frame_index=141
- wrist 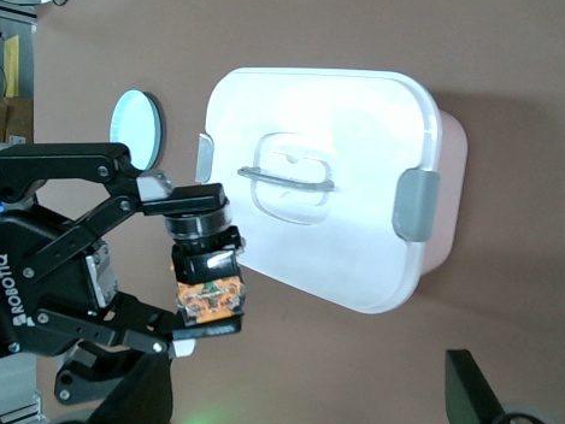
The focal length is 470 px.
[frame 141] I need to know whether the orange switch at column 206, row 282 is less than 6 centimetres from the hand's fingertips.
no
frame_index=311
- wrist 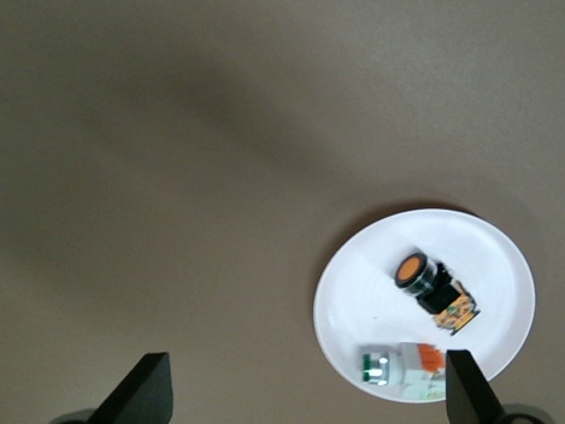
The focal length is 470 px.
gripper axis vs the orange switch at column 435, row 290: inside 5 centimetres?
no
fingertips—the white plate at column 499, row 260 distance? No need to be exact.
27 centimetres
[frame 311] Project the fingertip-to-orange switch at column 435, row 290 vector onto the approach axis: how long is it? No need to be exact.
20 centimetres
